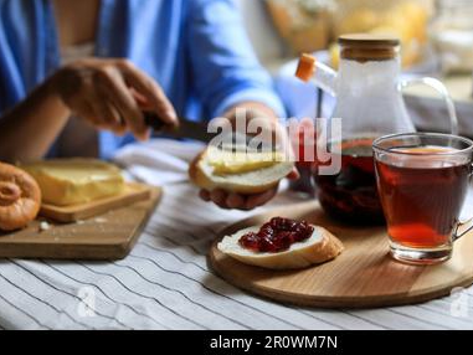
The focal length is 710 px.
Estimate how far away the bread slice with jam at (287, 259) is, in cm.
71.8
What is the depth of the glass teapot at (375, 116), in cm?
84.2
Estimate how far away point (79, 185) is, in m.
0.914
